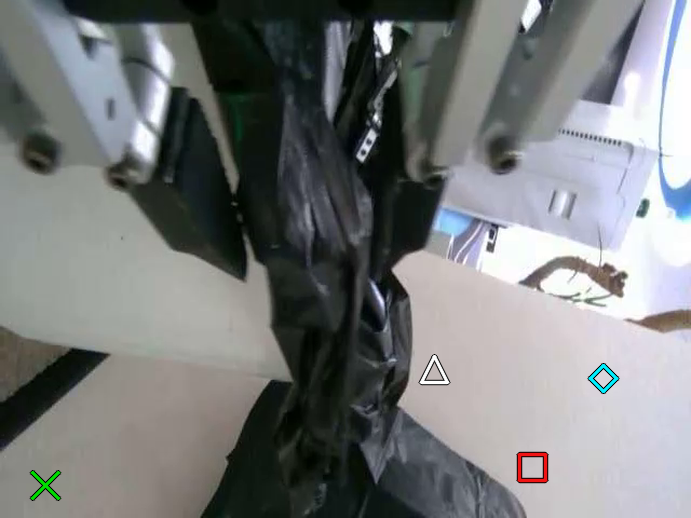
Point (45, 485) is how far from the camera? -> 416 mm
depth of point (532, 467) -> 479 mm
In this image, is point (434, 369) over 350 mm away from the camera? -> Yes
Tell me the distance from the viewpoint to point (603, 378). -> 600 mm
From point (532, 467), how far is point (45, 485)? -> 621 mm
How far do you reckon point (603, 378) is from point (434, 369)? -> 296 mm
